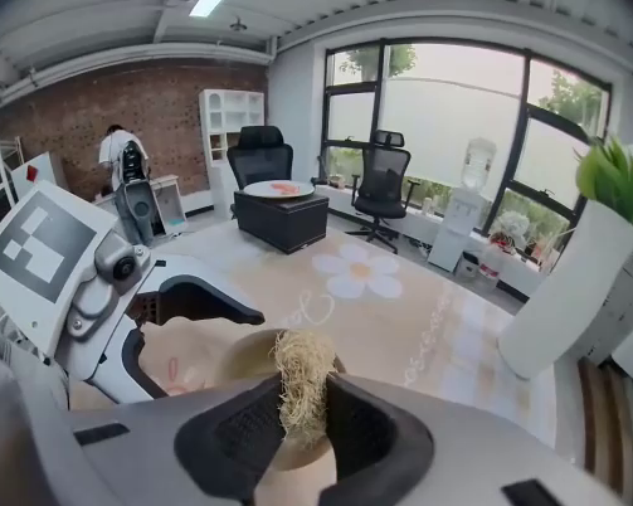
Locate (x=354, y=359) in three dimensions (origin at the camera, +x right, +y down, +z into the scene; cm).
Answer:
(4.4, 12.1, 19.4)

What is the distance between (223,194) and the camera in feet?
8.56

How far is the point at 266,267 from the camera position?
34.3 cm

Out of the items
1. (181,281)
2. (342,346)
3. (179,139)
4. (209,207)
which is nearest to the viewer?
(181,281)

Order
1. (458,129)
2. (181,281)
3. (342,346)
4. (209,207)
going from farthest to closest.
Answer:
(209,207), (458,129), (342,346), (181,281)

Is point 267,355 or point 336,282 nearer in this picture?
point 267,355

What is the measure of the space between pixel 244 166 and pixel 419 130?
205.9 cm

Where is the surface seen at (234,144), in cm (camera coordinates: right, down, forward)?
(-127.6, -177.1, 274.9)

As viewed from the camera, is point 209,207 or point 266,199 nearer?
point 266,199

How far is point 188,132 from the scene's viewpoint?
90.56 inches

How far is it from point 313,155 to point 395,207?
179.2 cm

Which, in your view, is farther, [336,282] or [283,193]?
[283,193]

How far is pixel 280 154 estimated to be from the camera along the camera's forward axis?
1.46 metres

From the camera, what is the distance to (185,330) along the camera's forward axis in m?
0.21

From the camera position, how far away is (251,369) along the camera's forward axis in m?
0.15

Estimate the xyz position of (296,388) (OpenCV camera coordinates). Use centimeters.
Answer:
(-1.0, 6.5, 7.8)

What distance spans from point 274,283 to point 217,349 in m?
0.14

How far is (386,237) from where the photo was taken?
234.8 cm

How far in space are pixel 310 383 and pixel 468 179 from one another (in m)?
2.10

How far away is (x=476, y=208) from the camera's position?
4.742 ft

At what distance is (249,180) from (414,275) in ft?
4.73

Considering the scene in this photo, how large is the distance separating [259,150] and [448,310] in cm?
156.7

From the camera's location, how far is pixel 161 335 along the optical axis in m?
0.20
